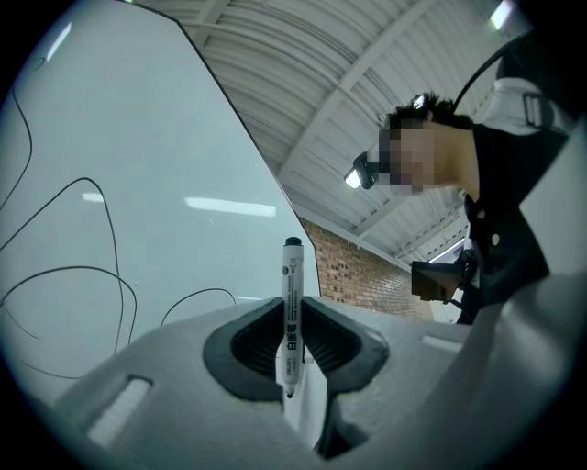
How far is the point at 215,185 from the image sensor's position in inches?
8.05

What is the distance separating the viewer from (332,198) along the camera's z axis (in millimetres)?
1921

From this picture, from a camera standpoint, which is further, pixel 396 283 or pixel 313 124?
pixel 396 283

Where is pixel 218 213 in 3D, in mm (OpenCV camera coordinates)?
(-118, -33, 200)

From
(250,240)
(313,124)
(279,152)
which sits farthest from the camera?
(279,152)

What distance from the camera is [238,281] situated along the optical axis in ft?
0.664

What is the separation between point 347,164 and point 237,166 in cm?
164.4

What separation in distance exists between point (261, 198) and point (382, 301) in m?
2.082

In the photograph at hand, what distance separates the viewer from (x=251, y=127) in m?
1.238

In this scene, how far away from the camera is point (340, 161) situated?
4.961 ft

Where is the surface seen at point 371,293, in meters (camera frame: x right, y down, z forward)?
(1.000, 0.773, 1.593)

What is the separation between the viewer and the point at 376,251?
7.809ft

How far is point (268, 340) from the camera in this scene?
0.081 meters

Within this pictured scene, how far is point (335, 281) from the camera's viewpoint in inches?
54.91

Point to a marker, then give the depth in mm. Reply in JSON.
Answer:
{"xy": [292, 285], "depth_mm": 103}

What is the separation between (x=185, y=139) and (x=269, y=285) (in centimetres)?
30.5

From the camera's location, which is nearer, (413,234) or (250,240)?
(250,240)

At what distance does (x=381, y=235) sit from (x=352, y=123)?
1967mm
